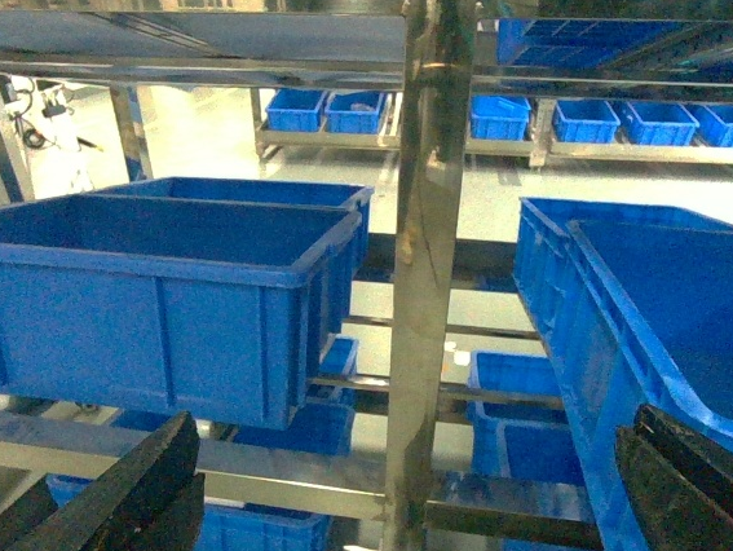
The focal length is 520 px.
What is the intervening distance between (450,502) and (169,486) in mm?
414

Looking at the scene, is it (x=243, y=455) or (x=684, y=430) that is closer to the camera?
(x=684, y=430)

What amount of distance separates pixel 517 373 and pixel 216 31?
1035 mm

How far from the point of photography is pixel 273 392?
0.51m

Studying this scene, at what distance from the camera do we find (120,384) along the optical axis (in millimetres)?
531

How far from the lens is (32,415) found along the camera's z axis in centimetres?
54.4

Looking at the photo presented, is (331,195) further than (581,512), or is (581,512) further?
(331,195)

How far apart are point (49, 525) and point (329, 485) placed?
425mm

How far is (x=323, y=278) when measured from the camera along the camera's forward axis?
0.58 m

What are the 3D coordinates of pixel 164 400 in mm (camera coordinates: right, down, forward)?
(-203, 126, 523)

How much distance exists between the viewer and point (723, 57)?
16.81 inches

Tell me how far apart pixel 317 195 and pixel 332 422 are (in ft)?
1.52

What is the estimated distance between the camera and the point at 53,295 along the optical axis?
0.51 m

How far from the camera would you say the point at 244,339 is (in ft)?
1.60

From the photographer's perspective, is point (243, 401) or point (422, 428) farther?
point (243, 401)

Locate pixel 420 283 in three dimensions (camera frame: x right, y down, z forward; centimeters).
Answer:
(3.6, 0.6, 34.7)

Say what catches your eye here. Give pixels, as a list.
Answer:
- shelf [431,237]

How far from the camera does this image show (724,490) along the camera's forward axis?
75 millimetres
